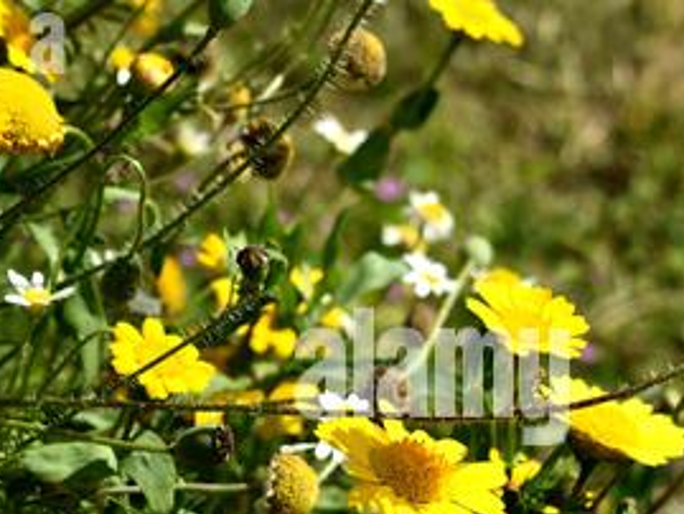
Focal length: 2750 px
<question>What's the z-distance of the yellow daisy flower at pixel (415, 477) from the camera? Roughly is fine.</question>
<answer>62 centimetres.</answer>
